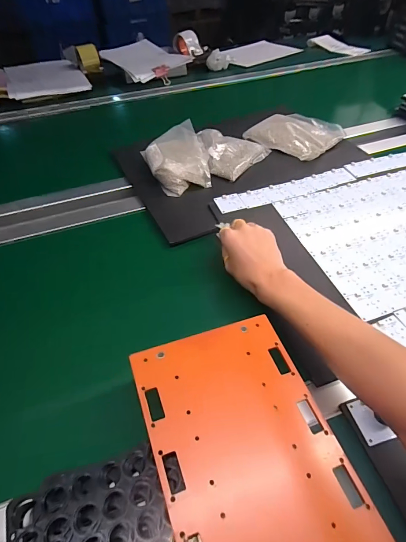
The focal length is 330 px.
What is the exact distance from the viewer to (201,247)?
0.61 m

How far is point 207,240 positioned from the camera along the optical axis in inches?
23.87

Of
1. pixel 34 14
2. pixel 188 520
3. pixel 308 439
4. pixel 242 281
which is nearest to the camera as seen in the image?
pixel 188 520

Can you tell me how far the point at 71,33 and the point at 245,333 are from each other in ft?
7.66

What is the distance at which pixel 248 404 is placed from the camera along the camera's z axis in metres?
0.32

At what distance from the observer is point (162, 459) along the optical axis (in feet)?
0.95

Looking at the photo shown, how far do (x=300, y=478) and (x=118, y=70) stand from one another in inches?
45.81

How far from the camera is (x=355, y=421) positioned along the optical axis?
361mm

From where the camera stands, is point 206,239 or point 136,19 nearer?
point 206,239

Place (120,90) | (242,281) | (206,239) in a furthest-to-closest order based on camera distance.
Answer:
(120,90), (206,239), (242,281)

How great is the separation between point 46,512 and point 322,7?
2.73 m

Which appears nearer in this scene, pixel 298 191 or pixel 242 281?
pixel 242 281

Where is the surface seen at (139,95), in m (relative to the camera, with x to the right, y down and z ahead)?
(-0.198, -0.548, 1.047)

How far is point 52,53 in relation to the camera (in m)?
2.02

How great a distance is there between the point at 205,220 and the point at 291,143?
0.948 feet

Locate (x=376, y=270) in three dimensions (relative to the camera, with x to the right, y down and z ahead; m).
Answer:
(0.259, -0.001, 0.501)

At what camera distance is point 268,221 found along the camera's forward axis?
0.58 meters

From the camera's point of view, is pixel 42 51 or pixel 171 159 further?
pixel 42 51

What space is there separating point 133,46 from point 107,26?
1098 millimetres

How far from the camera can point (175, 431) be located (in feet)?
1.00

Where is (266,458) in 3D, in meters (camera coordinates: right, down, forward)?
(0.056, 0.166, 0.295)

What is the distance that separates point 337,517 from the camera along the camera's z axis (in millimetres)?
269

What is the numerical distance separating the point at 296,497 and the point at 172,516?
0.338 feet
